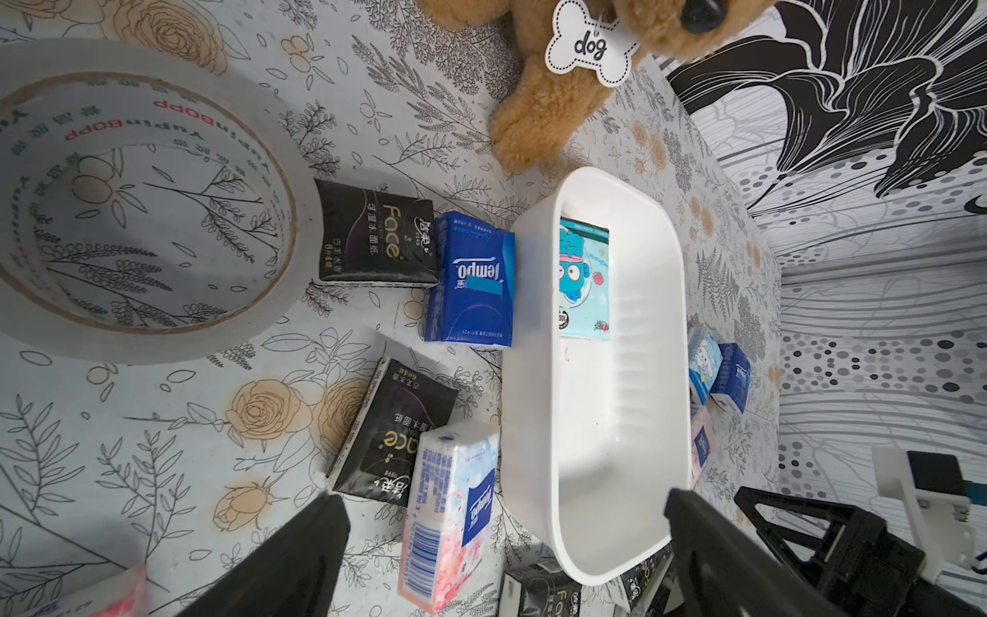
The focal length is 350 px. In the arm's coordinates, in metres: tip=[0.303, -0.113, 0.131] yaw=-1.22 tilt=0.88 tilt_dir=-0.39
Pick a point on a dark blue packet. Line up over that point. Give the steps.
Dark blue packet: at (472, 278)
Spot straight below the gripper: (371, 442)
Gap right in the image ≈ 0.054 m
Gap up in the image ≈ 0.084 m
Image right, in the arm's axes = (cos(yaw), sin(yaw)) = (cos(-1.22), sin(-1.22)) = (0.344, -0.939)
Image up, in the arm's axes = (-sin(yaw), cos(yaw)) = (0.939, 0.344)
Move = gap right · image right + gap up · image up = 0.054 · (0.344, -0.939) + 0.084 · (0.939, 0.344) = (0.097, -0.022) m
Target = tip + move = (0.303, -0.113) + (0.097, -0.022) = (0.400, -0.135) m
Distance to move = √(0.097² + (-0.022)²) = 0.099 m
Lined up to begin with (within 0.02 m)? 0.099 ≥ 0.02, so no
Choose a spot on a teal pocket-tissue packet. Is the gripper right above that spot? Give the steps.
Teal pocket-tissue packet: at (583, 284)
Spot straight below the gripper: (371, 442)
Gap right in the image ≈ 0.117 m
Gap up in the image ≈ 0.083 m
Image right, in the arm's axes = (cos(yaw), sin(yaw)) = (cos(-1.22), sin(-1.22)) = (0.344, -0.939)
Image up, in the arm's axes = (-sin(yaw), cos(yaw)) = (0.939, 0.344)
Move = gap right · image right + gap up · image up = 0.117 · (0.344, -0.939) + 0.083 · (0.939, 0.344) = (0.118, -0.081) m
Target = tip + move = (0.303, -0.113) + (0.118, -0.081) = (0.421, -0.194) m
Distance to move = √(0.118² + (-0.081)²) = 0.143 m
Lined up (within 0.02 m)? 0.143 ≥ 0.02, so no
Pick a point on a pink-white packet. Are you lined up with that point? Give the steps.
Pink-white packet: at (454, 512)
Spot straight below the gripper: (371, 442)
Gap right in the image ≈ 0.033 m
Gap up in the image ≈ -0.031 m
Image right, in the arm's axes = (cos(yaw), sin(yaw)) = (cos(-1.22), sin(-1.22)) = (0.344, -0.939)
Image up, in the arm's axes = (-sin(yaw), cos(yaw)) = (0.939, 0.344)
Move = gap right · image right + gap up · image up = 0.033 · (0.344, -0.939) + (-0.031) · (0.939, 0.344) = (-0.018, -0.042) m
Target = tip + move = (0.303, -0.113) + (-0.018, -0.042) = (0.285, -0.155) m
Distance to move = √((-0.018)² + (-0.042)²) = 0.046 m
Lined up (within 0.02 m)? 0.046 ≥ 0.02, so no
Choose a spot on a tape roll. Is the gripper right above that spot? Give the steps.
Tape roll: at (133, 198)
Spot straight below the gripper: (371, 442)
Gap right in the image ≈ -0.094 m
Gap up in the image ≈ 0.100 m
Image right, in the arm's axes = (cos(yaw), sin(yaw)) = (cos(-1.22), sin(-1.22)) = (0.344, -0.939)
Image up, in the arm's axes = (-sin(yaw), cos(yaw)) = (0.939, 0.344)
Move = gap right · image right + gap up · image up = -0.094 · (0.344, -0.939) + 0.100 · (0.939, 0.344) = (0.062, 0.123) m
Target = tip + move = (0.303, -0.113) + (0.062, 0.123) = (0.365, 0.010) m
Distance to move = √(0.062² + 0.123²) = 0.138 m
Lined up (within 0.02 m)? 0.138 ≥ 0.02, so no
